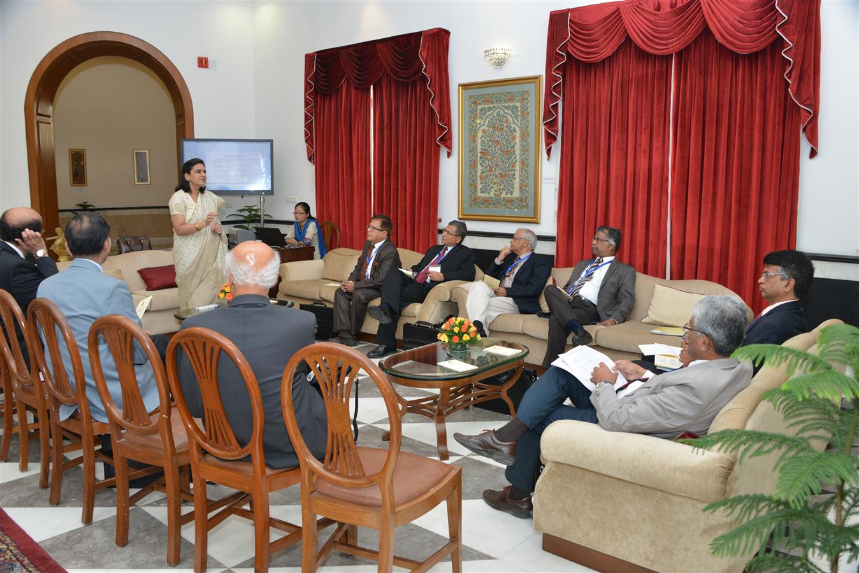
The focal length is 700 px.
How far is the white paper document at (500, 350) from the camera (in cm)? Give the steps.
Edges: (485, 348), (520, 354)
True size: about 21.7 cm
Size in pixels = sqrt((520 - 485)^2 + (354 - 348)^2) = 36 px
Depth = focal length * true size / size in pixels = 700 * 21.7 / 36 = 421.9 cm
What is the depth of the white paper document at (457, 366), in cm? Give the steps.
Edges: (437, 363), (477, 368)
True size: about 22.9 cm
Size in pixels = sqrt((477 - 437)^2 + (368 - 363)^2) = 40 px
Depth = focal length * true size / size in pixels = 700 * 22.9 / 40 = 400.7 cm
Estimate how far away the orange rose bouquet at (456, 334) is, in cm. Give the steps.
Edges: (437, 335), (481, 335)
True size: about 27.0 cm
Size in pixels = 481 - 437 = 44 px
Depth = focal length * true size / size in pixels = 700 * 27.0 / 44 = 429.5 cm
